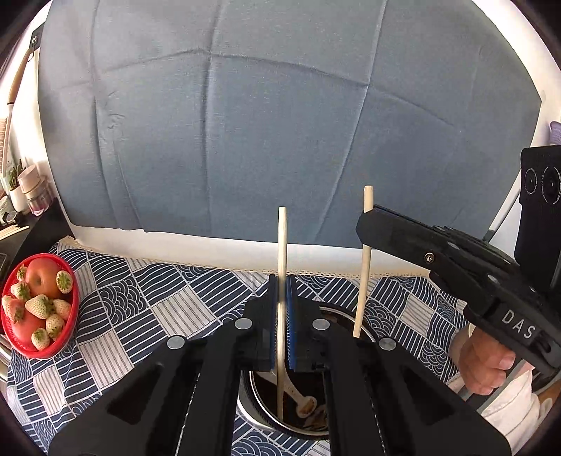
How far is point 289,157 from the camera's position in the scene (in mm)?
294

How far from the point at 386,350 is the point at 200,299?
0.30m

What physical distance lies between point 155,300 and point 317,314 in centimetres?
29.3

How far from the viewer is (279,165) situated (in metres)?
0.30

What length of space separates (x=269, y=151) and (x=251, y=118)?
0.05m

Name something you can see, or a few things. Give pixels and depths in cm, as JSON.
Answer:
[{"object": "blue patterned cloth", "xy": [140, 305], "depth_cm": 26.5}]

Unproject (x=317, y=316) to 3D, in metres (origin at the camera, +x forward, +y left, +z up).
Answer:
(0.085, -0.016, -0.037)

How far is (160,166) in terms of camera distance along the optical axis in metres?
0.28

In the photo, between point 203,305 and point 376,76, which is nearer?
point 376,76

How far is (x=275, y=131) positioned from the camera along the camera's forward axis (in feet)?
0.88

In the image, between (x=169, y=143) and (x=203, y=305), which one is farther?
(x=203, y=305)

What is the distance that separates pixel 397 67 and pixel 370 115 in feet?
0.30

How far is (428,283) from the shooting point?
0.40m

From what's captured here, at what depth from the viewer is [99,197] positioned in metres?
0.30

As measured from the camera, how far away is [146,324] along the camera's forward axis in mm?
246

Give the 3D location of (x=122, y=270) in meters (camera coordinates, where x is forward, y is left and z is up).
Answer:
(0.297, 0.271, -0.073)

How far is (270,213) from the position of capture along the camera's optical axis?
0.36 meters

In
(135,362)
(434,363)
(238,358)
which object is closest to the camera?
(238,358)
